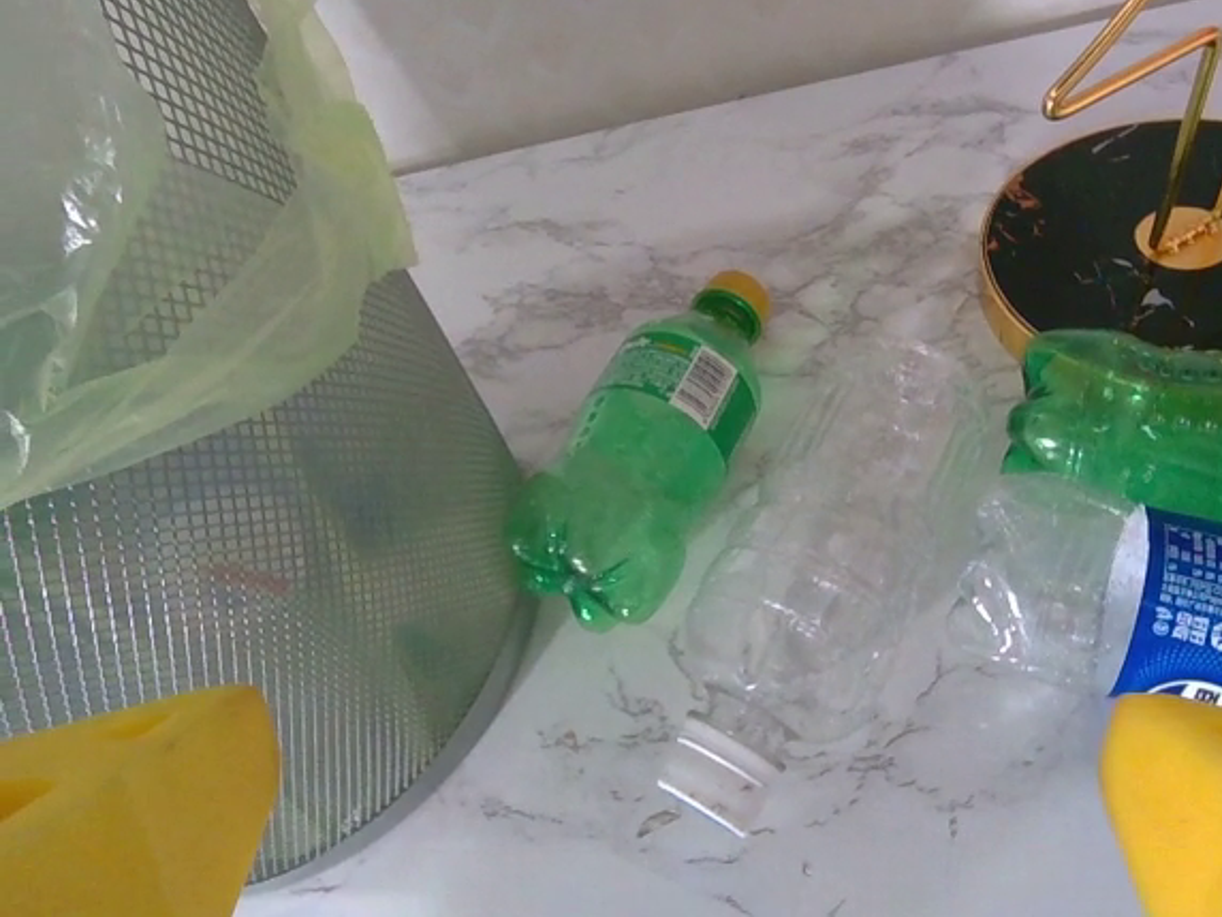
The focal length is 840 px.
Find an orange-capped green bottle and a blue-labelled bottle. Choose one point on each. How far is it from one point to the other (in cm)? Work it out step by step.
Orange-capped green bottle: at (641, 458), depth ≈ 29.2 cm
Blue-labelled bottle: at (1197, 608), depth ≈ 21.5 cm
Gap across the image ≈ 15.1 cm
Depth gap = 29.2 - 21.5 = 7.7 cm
Distance = √(gap across the image² + depth gap²) = √(15.1² + 7.7²) = 16.9 cm
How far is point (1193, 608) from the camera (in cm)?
21.6
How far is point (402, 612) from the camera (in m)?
0.251
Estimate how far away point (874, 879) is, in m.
0.245
